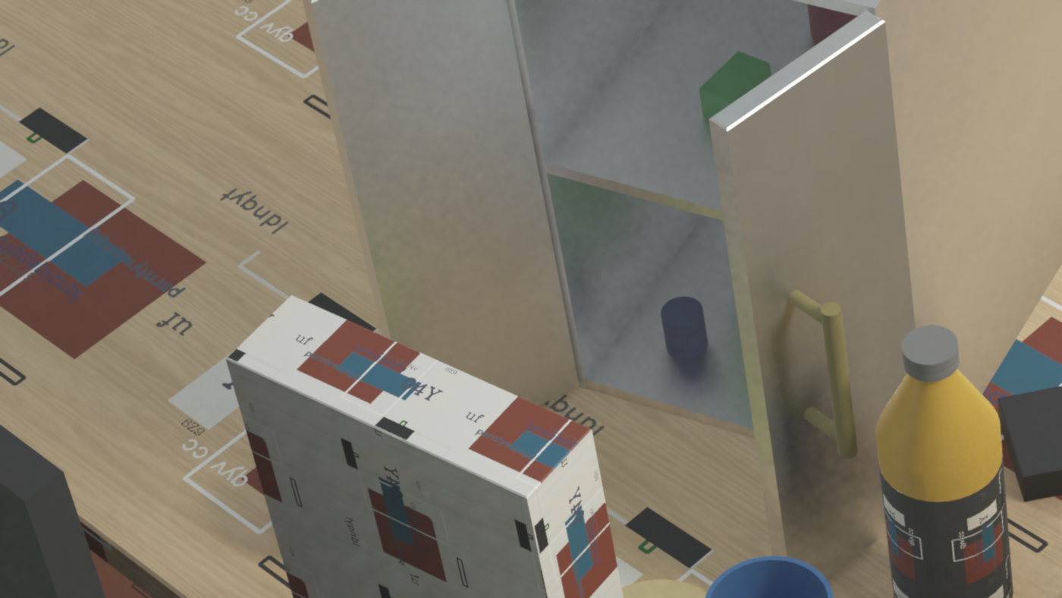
Operator: How far from the bottle near (943, 478) is the cylinder near (684, 328)?
Robot: 0.31 m.
Operator: What's the depth to the point at (796, 573)?
Robot: 2.02 m.
Operator: Checking: how far is the cylinder near (684, 328) from my camera right now?
Robot: 2.25 m.
Operator: What's the distance between the block near (732, 83) and the point at (372, 327)?
Robot: 0.33 m.
Operator: does the point at (98, 430) sit closer to the lens than the bottle near (943, 478) does
True or false?
Robot: False.
Operator: What's the 3D distance the point at (796, 573) to the point at (523, 227)?
Robot: 0.29 m.
Operator: Tell me how far into the scene the point at (361, 168) sits, measured from the camera.
Robot: 2.08 m.
